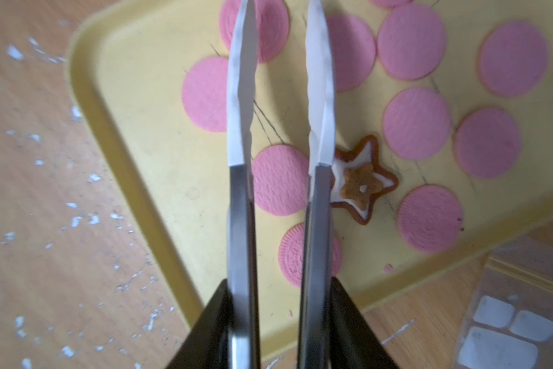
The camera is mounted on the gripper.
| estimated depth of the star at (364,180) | 14 centimeters |
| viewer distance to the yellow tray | 15 centimeters |
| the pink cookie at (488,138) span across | 4 centimeters |
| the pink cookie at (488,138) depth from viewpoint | 15 centimeters |
